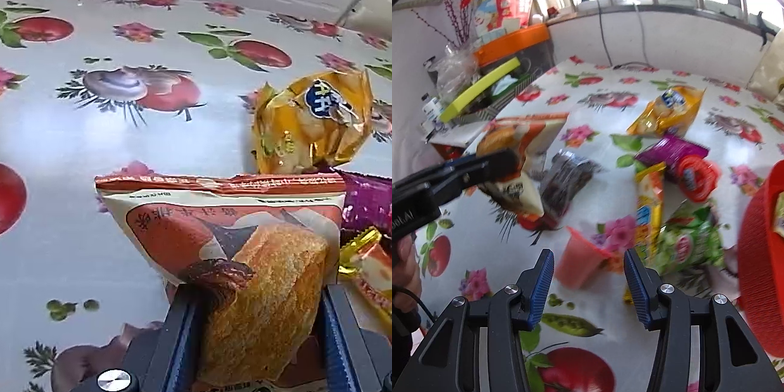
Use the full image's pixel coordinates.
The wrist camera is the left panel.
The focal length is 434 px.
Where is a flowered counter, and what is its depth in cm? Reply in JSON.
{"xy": [47, 136], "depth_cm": 27.0}
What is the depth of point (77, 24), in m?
0.415
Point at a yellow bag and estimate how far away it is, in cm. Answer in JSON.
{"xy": [315, 119], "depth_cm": 29.8}
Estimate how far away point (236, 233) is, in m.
0.115
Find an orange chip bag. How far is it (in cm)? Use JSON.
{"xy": [252, 279], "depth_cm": 10.4}
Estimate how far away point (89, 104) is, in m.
0.310
